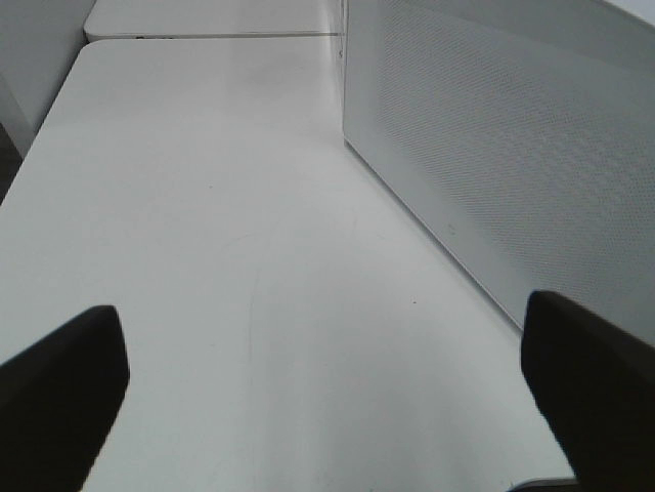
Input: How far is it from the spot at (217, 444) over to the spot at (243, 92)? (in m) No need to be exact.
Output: The 3D distance between the spot at (217, 444) and the spot at (243, 92) comes to 0.41m.
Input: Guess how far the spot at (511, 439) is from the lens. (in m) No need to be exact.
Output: The range from the camera to the spot at (511, 439) is 0.35m.
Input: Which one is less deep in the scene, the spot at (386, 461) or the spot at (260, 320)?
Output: Of the spot at (386, 461) and the spot at (260, 320), the one in front from the camera's view is the spot at (386, 461).
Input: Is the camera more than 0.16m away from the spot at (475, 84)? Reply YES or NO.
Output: YES
